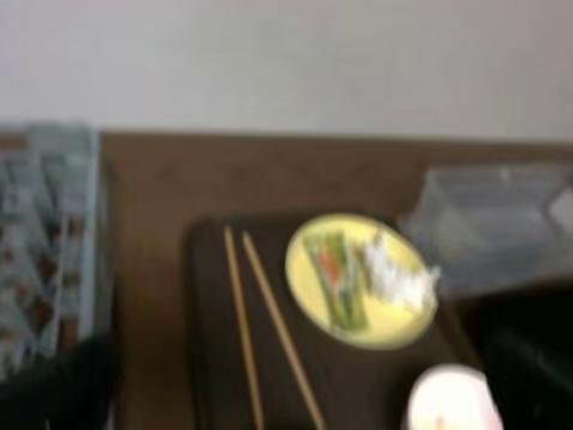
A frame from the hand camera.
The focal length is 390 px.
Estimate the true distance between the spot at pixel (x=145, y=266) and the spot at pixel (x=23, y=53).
Around 31.7 cm.

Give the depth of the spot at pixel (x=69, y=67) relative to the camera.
Around 51.8 cm.

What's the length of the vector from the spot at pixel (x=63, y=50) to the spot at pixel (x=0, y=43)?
Around 6.7 cm.

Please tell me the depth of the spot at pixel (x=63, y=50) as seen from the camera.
Around 50.3 cm.

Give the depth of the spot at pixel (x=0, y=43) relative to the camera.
Around 48.1 cm.

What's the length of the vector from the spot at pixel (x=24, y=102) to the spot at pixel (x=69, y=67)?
Around 8.3 cm.

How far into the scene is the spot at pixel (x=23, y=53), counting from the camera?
Around 49.4 cm.

